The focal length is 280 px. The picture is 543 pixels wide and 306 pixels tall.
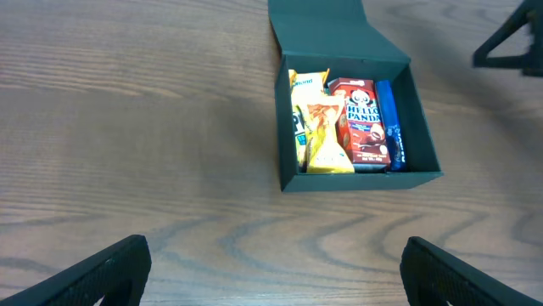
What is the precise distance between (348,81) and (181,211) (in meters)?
0.31

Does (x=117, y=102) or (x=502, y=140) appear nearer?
(x=117, y=102)

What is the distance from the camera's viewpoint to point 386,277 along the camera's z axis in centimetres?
37.1

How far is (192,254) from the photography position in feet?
1.14

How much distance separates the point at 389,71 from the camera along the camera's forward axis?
0.43 meters

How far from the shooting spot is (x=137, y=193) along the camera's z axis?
364 millimetres

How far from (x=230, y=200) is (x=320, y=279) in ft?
0.52

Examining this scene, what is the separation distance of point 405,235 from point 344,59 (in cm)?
27.2

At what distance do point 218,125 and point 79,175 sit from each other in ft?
0.64

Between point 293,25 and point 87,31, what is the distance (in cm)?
34.3

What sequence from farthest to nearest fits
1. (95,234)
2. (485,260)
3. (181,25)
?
1. (181,25)
2. (485,260)
3. (95,234)

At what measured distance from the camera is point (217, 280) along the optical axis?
1.115 feet

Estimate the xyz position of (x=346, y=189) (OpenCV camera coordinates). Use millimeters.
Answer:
(108, 54, 407)

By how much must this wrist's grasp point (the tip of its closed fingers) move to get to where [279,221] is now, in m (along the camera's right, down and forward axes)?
(0.009, 0.059, 0.283)

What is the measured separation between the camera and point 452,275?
0.227 ft

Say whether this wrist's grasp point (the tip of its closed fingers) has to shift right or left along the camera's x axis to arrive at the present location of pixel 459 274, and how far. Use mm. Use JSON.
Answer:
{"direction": "right", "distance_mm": 47}

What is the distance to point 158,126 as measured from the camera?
40.3cm

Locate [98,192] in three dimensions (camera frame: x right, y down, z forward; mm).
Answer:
(-228, 51, 357)

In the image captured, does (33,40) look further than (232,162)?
Yes

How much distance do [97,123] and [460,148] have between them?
0.58 metres

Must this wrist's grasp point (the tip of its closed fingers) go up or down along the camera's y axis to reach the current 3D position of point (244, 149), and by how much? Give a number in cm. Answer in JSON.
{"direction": "up", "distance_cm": 4.0}

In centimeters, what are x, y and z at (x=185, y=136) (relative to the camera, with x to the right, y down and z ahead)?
(-12.9, -2.5, 40.4)

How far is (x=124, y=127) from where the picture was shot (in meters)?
0.40

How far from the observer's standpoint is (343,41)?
17.66 inches

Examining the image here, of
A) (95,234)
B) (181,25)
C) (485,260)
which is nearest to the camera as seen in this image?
(95,234)

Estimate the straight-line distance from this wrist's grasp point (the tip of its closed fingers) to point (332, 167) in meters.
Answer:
0.28

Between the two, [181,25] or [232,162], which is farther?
[181,25]
